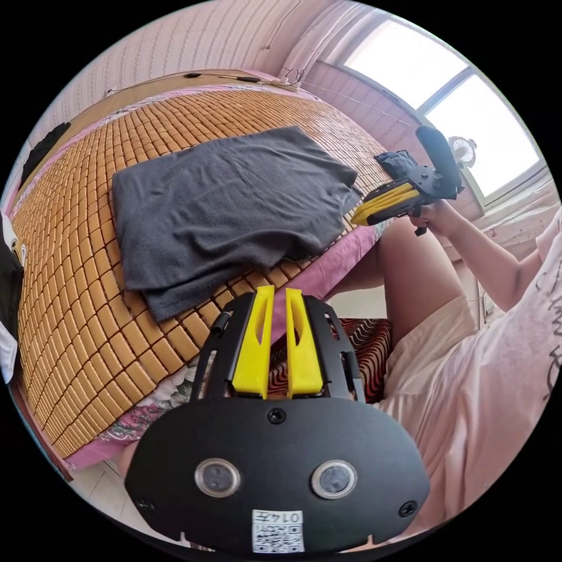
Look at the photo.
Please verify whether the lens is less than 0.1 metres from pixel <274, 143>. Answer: No.
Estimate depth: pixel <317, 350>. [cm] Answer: About 7.5 centimetres from the camera.
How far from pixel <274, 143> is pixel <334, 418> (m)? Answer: roughly 0.478 metres
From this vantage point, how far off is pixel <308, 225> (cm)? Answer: Approximately 26.9 centimetres.
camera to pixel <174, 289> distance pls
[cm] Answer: I'd say 17.4 centimetres.
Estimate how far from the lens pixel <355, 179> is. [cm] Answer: I'd estimate 36.9 centimetres.
